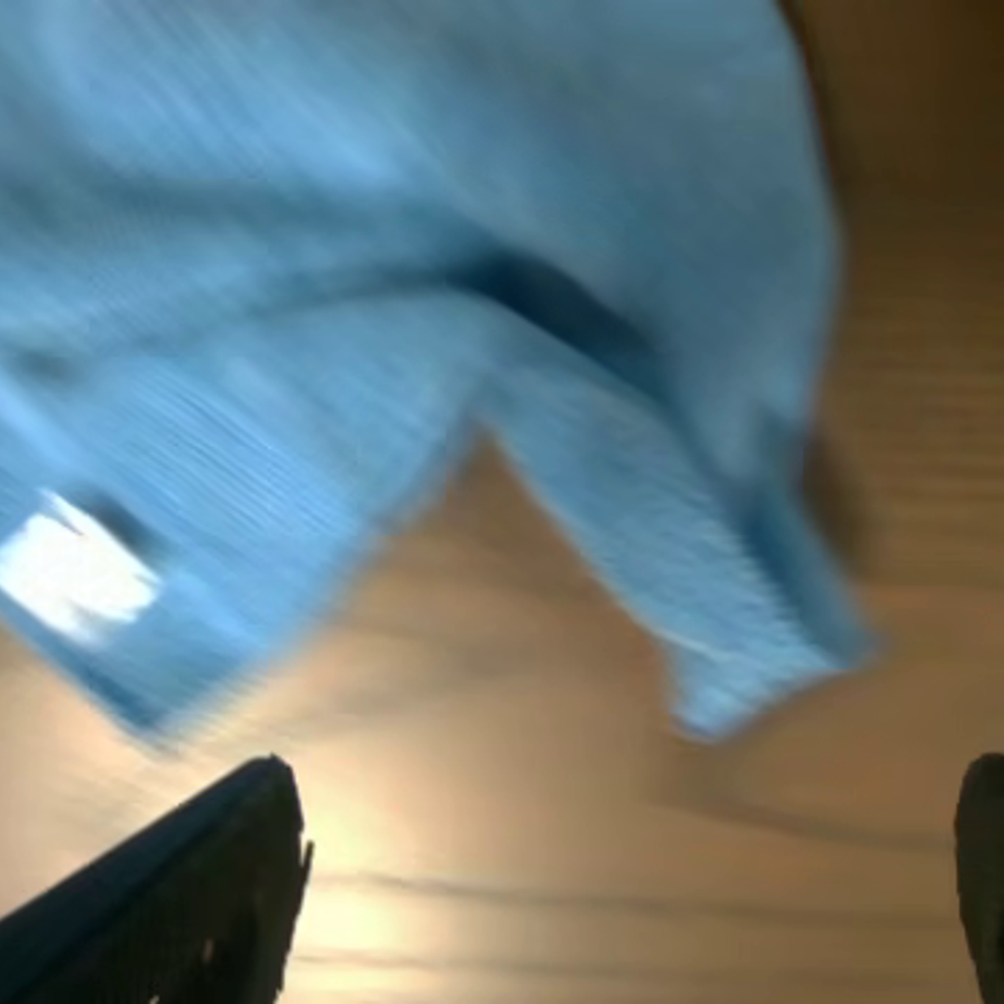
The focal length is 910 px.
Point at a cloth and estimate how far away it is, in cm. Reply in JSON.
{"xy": [182, 252], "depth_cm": 17.5}
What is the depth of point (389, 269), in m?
0.18
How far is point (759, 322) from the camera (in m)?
0.17
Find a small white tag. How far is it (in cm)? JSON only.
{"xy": [62, 567], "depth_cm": 20.1}
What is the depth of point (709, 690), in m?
0.21
